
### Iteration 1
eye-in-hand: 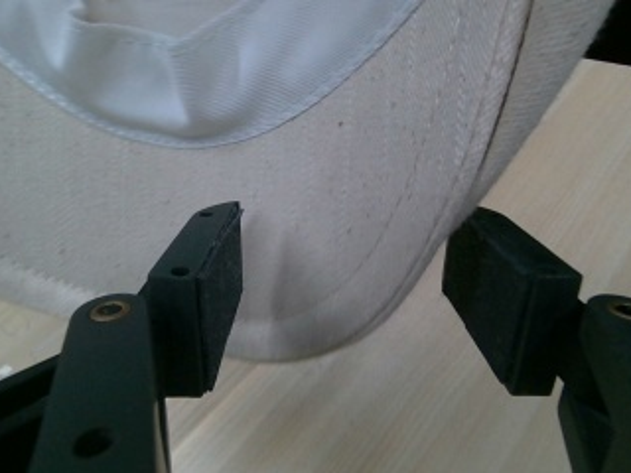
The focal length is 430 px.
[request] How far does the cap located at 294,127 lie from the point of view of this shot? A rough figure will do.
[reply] 142 millimetres
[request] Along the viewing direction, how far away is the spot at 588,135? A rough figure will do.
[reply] 290 millimetres
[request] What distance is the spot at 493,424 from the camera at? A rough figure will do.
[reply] 177 millimetres

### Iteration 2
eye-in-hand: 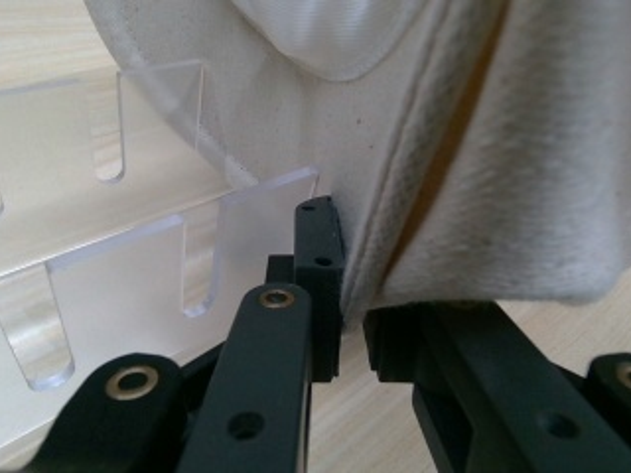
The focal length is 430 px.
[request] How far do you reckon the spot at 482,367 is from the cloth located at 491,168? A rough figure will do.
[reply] 29 millimetres

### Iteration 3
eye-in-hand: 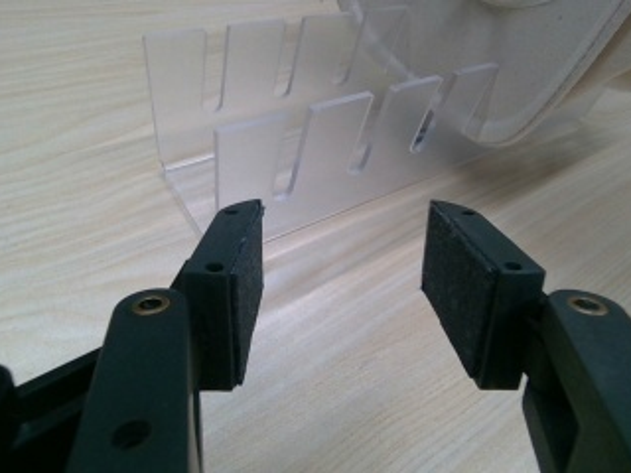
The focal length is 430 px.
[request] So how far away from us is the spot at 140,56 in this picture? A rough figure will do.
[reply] 282 millimetres
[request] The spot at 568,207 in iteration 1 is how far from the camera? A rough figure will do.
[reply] 250 millimetres
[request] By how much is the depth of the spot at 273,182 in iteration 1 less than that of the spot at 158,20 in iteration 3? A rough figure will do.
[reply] 170 millimetres
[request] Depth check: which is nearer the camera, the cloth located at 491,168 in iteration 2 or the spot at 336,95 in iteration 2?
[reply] The cloth located at 491,168 in iteration 2
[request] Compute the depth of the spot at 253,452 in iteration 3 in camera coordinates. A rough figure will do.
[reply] 139 millimetres
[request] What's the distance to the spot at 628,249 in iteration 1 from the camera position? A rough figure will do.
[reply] 224 millimetres
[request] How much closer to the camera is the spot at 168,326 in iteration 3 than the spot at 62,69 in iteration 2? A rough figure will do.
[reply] 174 millimetres
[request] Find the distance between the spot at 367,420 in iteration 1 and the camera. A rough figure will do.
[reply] 187 millimetres
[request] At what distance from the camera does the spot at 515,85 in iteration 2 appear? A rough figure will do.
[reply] 54 millimetres
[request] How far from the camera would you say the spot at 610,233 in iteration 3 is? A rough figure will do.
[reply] 239 millimetres
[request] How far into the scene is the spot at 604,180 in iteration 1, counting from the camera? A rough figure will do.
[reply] 260 millimetres
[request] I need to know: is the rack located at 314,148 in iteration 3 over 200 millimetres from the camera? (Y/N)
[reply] N
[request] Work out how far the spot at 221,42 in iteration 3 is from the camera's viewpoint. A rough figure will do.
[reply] 311 millimetres
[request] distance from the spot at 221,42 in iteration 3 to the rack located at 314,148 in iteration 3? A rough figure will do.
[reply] 194 millimetres
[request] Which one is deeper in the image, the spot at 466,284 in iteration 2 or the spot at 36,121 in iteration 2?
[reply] The spot at 36,121 in iteration 2
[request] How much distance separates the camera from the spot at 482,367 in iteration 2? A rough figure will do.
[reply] 61 millimetres
